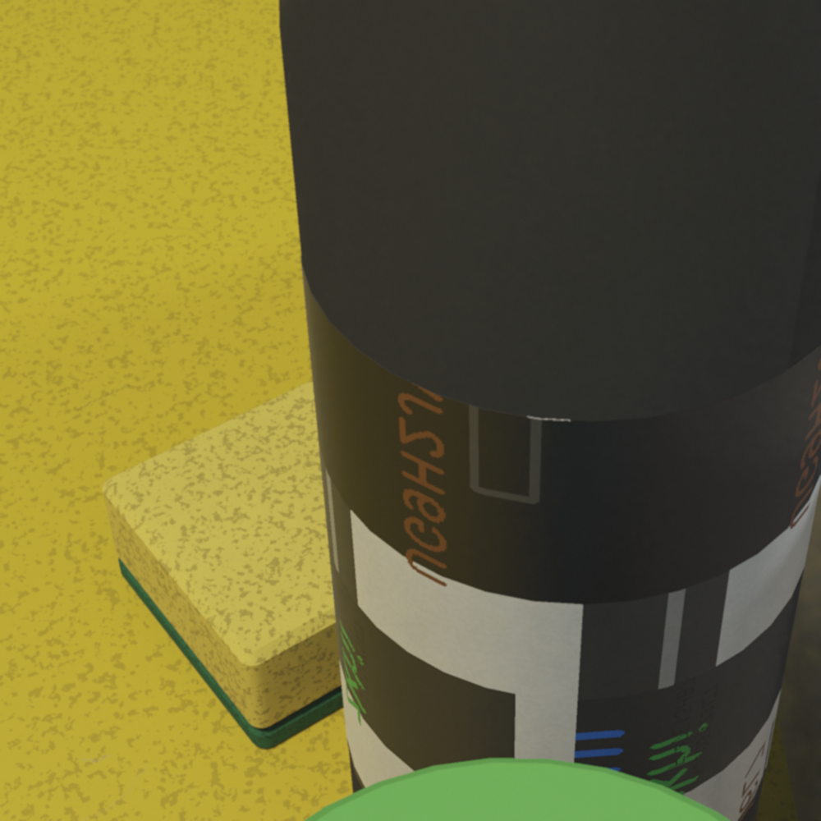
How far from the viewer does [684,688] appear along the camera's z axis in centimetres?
24.8

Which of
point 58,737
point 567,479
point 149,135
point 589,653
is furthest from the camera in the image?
point 149,135

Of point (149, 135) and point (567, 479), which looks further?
point (149, 135)

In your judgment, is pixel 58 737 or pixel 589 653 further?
pixel 58 737

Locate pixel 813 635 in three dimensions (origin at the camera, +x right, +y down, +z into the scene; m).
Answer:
(0.075, 0.042, 0.320)

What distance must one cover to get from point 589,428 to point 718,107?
0.045 metres

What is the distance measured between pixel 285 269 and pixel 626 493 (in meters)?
0.266

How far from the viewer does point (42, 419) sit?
0.429m

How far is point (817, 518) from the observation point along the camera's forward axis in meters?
0.314

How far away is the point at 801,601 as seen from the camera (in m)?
0.330

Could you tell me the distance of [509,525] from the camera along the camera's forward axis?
22.2cm

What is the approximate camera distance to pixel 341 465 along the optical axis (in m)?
0.240

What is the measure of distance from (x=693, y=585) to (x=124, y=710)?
16.9 cm

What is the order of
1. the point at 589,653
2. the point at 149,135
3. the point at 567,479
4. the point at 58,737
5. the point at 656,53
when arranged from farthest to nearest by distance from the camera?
the point at 149,135, the point at 58,737, the point at 589,653, the point at 567,479, the point at 656,53

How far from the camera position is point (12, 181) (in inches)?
19.85

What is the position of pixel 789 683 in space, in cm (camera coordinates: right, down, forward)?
(7.6, 5.5, 34.4)

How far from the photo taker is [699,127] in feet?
0.595

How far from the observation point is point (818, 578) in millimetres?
314

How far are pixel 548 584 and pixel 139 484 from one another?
16.1 cm

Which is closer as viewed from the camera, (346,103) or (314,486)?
(346,103)

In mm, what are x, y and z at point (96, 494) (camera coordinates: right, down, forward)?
(-75, 20, 410)

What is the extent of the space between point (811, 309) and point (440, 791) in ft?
0.245

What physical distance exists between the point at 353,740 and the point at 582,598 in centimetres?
7.9
